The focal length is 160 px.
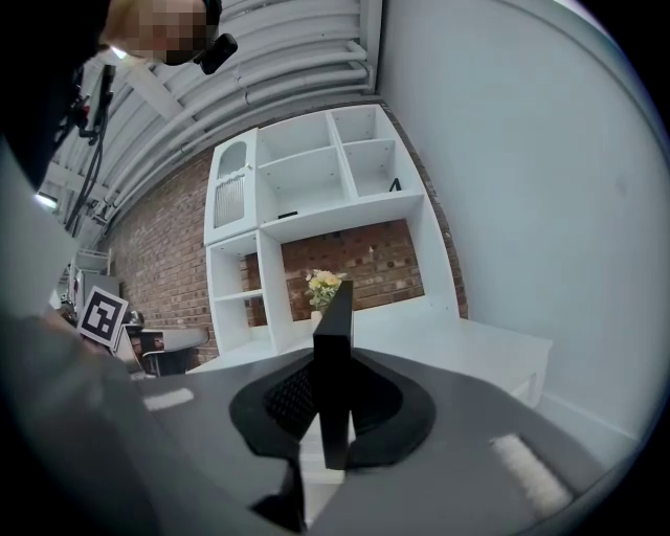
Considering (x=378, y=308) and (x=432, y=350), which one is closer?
(x=432, y=350)

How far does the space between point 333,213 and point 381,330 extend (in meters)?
0.512

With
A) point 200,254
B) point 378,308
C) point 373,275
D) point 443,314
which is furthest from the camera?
point 200,254

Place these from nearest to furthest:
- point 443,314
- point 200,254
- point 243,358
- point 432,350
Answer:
point 432,350 → point 243,358 → point 443,314 → point 200,254

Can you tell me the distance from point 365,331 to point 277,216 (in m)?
0.737

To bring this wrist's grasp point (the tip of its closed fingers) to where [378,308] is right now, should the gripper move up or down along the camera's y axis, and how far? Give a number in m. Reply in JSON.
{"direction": "down", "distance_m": 0.143}

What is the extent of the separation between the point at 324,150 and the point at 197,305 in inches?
49.18

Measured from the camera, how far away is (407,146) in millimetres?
929

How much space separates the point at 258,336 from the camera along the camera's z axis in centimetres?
76.6

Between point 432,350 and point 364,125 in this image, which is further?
point 364,125

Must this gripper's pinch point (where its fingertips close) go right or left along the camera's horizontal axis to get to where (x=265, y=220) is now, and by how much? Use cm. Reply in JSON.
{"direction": "left", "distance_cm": 30.7}

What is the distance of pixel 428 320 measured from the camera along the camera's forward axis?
22.42 inches

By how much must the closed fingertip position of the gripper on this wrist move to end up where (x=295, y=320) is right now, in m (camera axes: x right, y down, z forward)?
(-0.215, 0.244, 0.729)

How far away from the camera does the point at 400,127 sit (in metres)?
0.954

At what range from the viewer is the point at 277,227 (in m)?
0.619

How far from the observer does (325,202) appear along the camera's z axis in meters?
0.824

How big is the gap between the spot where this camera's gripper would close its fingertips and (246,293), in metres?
0.561

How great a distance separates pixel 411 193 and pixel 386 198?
4.34 inches

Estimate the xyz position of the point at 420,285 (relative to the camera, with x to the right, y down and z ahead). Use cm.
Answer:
(47.3, 10.0, 81.9)

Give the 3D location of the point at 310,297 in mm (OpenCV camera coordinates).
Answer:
(-139, 166, 846)

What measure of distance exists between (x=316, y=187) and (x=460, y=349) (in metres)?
0.943

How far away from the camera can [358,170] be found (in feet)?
2.565

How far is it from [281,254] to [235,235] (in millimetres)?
250

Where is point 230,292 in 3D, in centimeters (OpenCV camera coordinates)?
(-51.4, 12.3, 68.4)

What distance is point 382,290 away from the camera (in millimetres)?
829

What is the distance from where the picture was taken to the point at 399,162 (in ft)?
2.097

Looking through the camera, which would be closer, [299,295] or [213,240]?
[213,240]
